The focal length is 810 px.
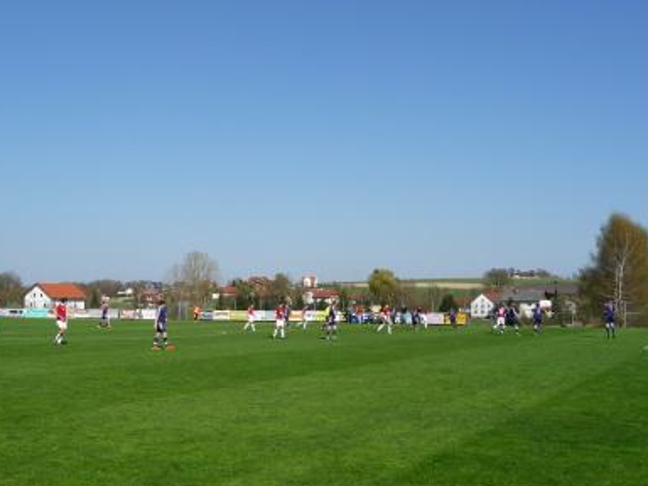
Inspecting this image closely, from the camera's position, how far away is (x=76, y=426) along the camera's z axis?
11.6 metres

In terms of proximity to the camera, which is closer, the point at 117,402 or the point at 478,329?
the point at 117,402

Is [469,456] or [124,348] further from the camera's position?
[124,348]

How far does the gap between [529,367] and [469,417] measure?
11321 millimetres

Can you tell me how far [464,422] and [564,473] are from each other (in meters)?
3.75

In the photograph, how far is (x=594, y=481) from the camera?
27.8 ft

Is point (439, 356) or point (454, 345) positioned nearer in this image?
point (439, 356)

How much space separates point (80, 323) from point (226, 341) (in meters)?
35.9

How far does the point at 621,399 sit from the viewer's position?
15865mm

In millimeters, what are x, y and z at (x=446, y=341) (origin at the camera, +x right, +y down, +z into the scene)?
(6189, 5025, 40960)

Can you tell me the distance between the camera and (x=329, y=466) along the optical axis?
909cm

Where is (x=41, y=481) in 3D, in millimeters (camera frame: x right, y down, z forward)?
(-2874, 2430, 8081)

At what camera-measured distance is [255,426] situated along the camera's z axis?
11.9 metres

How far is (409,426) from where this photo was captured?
12.2 m

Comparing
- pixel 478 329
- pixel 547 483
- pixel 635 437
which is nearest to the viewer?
pixel 547 483

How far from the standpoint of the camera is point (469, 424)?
1239 centimetres

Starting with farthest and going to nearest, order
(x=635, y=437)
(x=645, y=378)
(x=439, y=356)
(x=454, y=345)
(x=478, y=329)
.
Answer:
1. (x=478, y=329)
2. (x=454, y=345)
3. (x=439, y=356)
4. (x=645, y=378)
5. (x=635, y=437)

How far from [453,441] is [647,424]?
11.9 ft

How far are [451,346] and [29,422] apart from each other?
1023 inches

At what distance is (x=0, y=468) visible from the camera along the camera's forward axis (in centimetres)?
868

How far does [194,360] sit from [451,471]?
1714 centimetres

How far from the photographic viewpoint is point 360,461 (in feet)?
30.9

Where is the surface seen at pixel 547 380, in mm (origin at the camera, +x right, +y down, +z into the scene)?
(5412, 3343, 19591)
